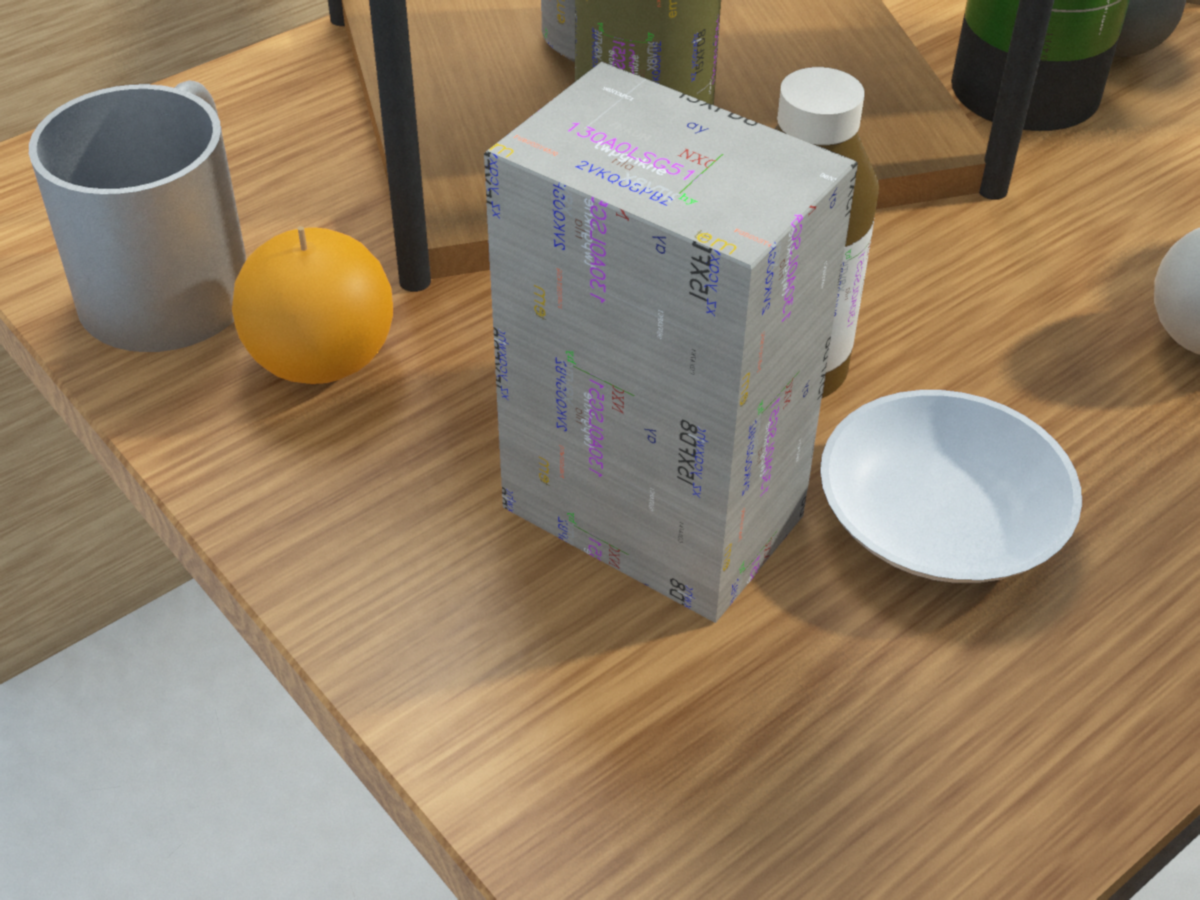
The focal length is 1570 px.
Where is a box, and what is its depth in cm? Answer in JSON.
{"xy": [662, 328], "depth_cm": 48.6}
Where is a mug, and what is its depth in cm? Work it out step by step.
Position in the image: (147, 235)
Edge pixels: (111, 88), (176, 348)
Size in pixels = √((176 - 111)² + (348 - 88)²) = 268 px
Physical size ≈ 11.1 cm
Depth = focal length · physical size / size in pixels = 1570 · 11.1 / 268 = 65.0 cm
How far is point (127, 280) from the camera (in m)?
0.635
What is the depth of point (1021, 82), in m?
0.696
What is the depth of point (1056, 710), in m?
0.542
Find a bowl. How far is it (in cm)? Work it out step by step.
Position in the image: (951, 486)
Edge pixels: (823, 455), (1078, 518)
Size in pixels = √((1078 - 823)² + (518 - 455)²) = 263 px
Physical size ≈ 9.6 cm
Depth = focal length · physical size / size in pixels = 1570 · 9.6 / 263 = 57.3 cm
